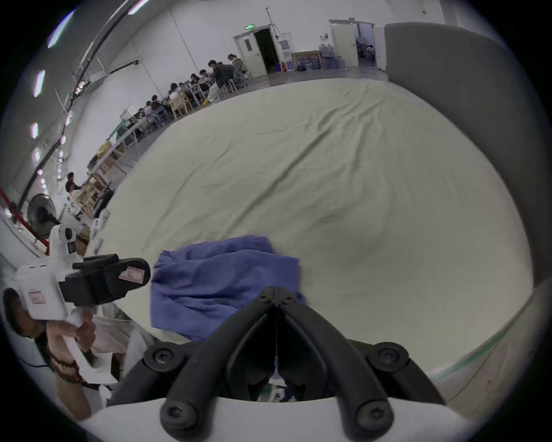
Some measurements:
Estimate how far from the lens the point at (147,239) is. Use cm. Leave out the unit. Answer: 36.6
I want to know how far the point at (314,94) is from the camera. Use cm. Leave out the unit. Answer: 64.4
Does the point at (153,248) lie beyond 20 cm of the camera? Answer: yes
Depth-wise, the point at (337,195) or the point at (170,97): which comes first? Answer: point at (337,195)
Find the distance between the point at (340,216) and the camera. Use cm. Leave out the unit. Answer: 26.3
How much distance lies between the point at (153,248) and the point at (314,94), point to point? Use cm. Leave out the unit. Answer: 91.7
